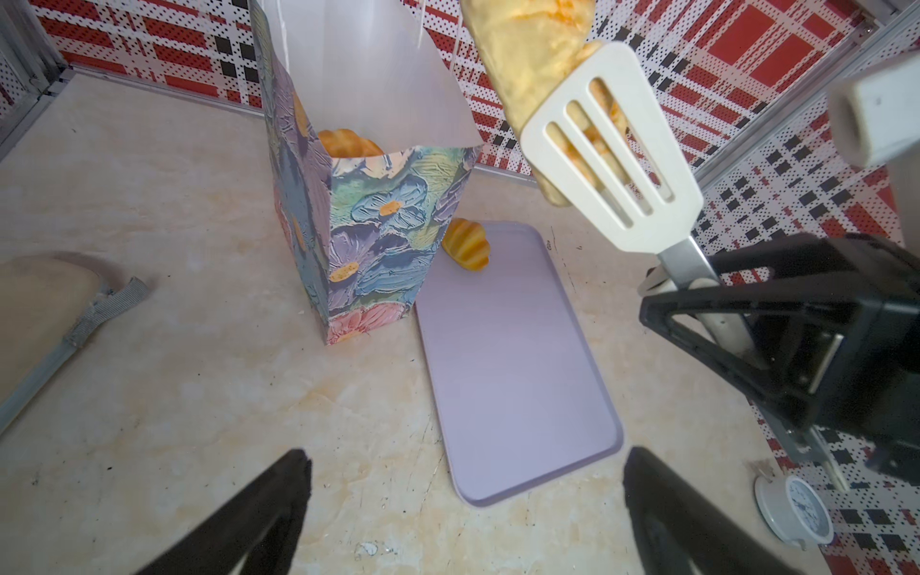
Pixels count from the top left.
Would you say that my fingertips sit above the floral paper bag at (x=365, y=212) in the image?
No
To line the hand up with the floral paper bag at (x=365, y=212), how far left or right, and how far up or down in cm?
Left: 6.9cm / up: 2.7cm
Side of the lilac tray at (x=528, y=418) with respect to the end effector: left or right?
Right
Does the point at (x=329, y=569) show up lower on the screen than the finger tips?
Yes
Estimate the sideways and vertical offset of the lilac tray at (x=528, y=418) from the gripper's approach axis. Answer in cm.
Right: 8.6cm / down: 25.6cm
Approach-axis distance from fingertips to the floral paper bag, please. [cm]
16.7cm
